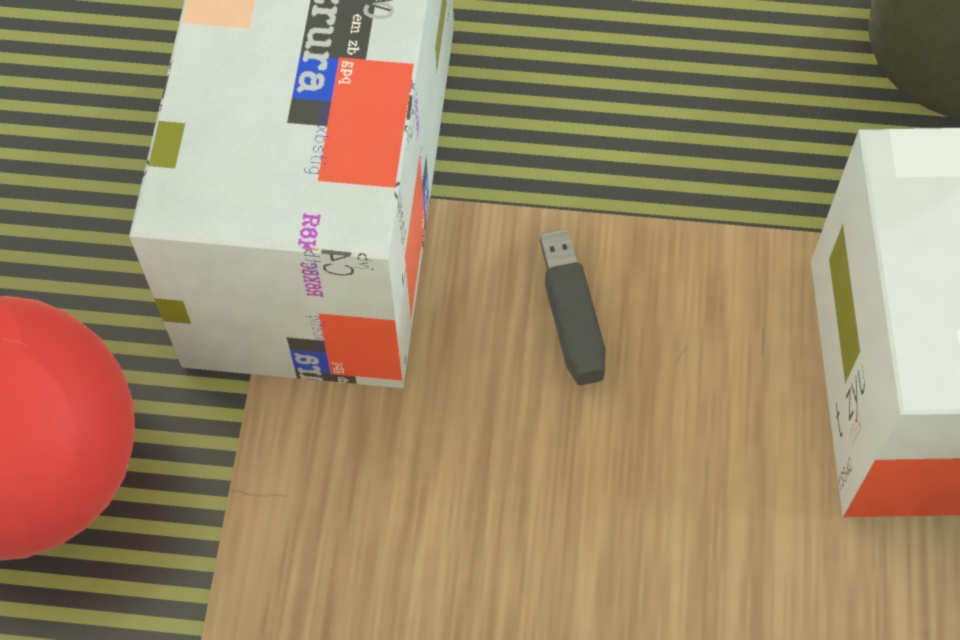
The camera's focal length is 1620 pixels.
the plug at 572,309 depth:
43.9 cm
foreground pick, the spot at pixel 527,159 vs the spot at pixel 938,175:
the spot at pixel 938,175
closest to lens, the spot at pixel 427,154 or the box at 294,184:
the box at 294,184
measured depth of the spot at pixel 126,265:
46.0 cm
